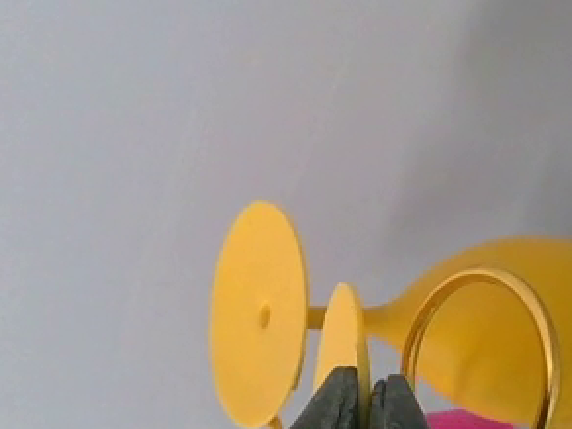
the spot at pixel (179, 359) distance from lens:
457 millimeters
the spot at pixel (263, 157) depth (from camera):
398 millimeters
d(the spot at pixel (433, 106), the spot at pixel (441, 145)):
26 millimeters
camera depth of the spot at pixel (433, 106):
414 millimeters
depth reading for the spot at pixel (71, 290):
406 millimeters
